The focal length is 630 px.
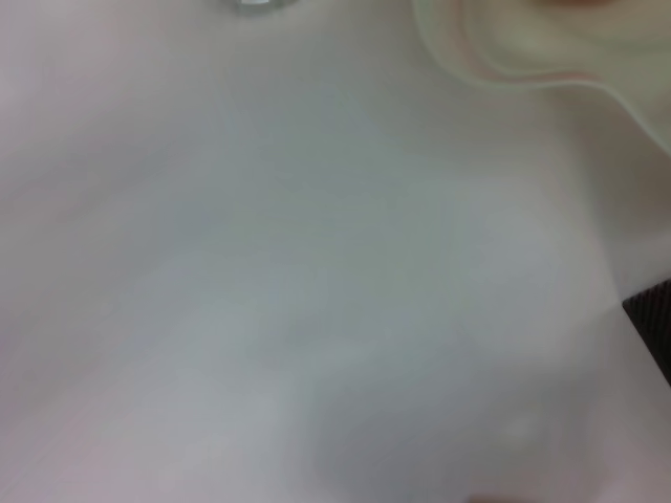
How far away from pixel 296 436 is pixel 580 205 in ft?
0.397

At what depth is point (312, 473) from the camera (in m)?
0.197

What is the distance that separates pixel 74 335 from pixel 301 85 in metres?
0.116

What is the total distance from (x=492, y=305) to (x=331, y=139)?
7.9 centimetres

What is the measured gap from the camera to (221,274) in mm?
213

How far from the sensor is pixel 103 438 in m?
0.201

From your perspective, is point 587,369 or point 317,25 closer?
point 587,369

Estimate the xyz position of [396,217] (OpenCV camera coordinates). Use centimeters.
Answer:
(1.9, -1.2, 21.7)

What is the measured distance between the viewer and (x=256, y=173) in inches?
8.73

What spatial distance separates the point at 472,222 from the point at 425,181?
21mm

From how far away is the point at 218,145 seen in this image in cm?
22.5

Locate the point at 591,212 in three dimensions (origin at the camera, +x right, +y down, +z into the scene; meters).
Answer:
(0.084, -0.014, 0.215)

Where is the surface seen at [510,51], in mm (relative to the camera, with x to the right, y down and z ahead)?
(60, -72, 228)

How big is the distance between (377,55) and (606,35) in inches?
3.18

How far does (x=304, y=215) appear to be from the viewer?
21.8 centimetres

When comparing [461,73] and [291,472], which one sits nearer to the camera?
[291,472]

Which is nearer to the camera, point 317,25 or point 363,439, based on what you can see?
point 363,439

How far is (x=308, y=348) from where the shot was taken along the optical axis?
0.677 feet

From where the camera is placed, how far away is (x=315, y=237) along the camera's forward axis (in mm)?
216

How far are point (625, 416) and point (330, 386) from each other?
3.62 inches

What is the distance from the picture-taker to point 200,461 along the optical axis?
0.652ft
